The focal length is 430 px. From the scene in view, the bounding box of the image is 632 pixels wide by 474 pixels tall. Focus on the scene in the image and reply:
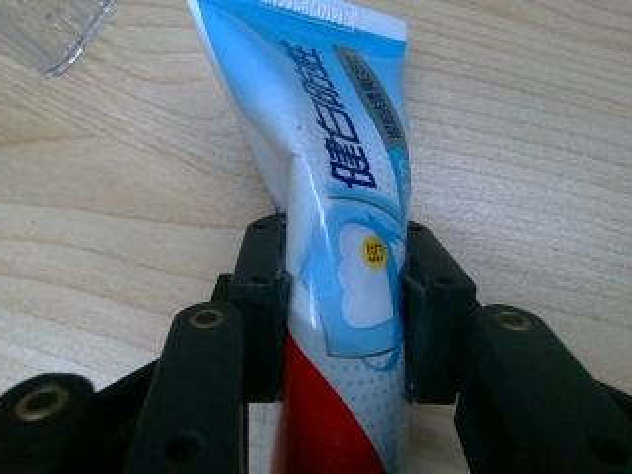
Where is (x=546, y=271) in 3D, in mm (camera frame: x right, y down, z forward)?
(60, 9, 114)

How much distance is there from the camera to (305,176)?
83mm

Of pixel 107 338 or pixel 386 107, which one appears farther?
pixel 107 338

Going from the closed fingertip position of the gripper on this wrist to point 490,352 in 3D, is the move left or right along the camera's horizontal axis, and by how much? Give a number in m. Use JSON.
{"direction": "right", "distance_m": 0.023}

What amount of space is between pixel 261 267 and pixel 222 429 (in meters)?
0.04

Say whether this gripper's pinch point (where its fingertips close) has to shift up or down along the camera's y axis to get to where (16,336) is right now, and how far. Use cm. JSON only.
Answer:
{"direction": "down", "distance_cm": 1.9}

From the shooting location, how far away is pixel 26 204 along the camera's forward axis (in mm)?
121

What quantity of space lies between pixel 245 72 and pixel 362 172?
31 mm

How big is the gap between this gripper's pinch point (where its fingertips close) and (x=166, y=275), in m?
0.05

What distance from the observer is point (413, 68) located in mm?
125

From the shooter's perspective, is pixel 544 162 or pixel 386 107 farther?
pixel 544 162

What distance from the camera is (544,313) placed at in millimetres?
112

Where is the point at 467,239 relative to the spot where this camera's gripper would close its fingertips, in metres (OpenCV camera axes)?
(0.036, -0.008, 0.003)

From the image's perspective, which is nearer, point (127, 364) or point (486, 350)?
point (486, 350)

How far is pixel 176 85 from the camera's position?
0.13 meters

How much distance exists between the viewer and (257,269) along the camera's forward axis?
0.08 meters

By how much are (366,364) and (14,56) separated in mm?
134

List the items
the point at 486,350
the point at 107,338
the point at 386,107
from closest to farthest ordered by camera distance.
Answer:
1. the point at 486,350
2. the point at 386,107
3. the point at 107,338

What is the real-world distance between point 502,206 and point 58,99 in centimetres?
13.3

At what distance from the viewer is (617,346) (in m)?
0.11

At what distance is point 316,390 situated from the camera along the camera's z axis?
0.249ft

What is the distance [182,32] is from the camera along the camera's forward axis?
13.0cm

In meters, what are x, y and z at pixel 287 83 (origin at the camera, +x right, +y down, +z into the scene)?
(-0.006, -0.031, 0.086)

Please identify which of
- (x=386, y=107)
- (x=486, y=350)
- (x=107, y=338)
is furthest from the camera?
(x=107, y=338)

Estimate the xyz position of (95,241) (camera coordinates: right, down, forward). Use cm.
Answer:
(-6.2, 0.1, 11.9)

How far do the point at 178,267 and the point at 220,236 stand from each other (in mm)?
14
